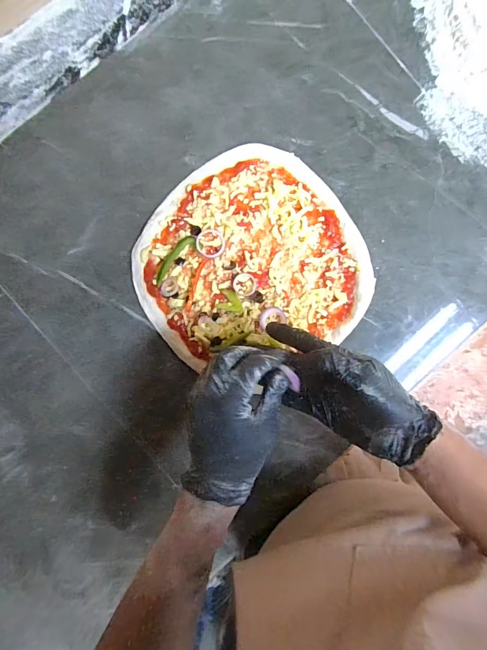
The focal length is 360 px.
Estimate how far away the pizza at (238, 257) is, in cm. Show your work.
Opposite edges: (154, 329), (343, 207)
Real size ≈ 29.5 cm
Size in pixels = √((343 - 154)² + (329 - 207)²) = 225 px
Depth = focal length × real size / size in pixels = 360 × 29.5 / 225 = 47.2 cm
